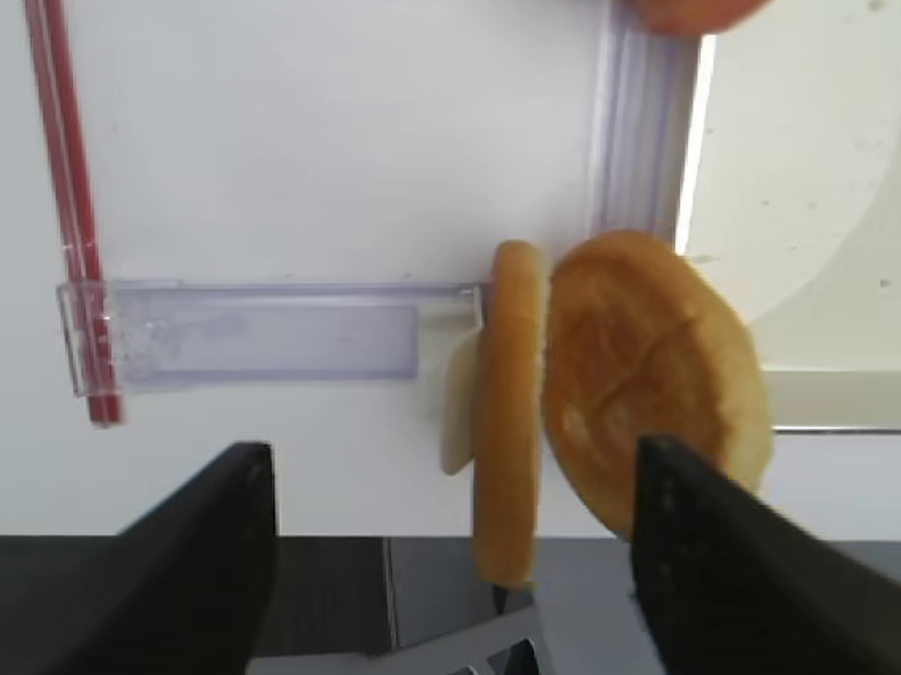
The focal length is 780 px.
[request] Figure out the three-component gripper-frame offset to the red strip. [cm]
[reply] 11.9 centimetres left, 0.1 centimetres up, 14.0 centimetres forward
